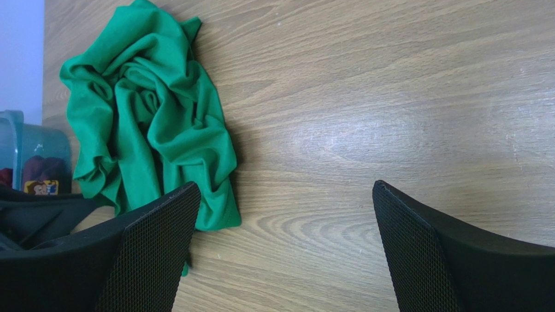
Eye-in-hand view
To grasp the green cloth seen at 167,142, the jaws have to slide left.
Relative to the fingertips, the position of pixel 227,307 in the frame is lower.
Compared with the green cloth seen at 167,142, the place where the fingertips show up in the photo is lower.
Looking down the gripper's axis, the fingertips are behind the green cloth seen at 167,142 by 11.5 centimeters.
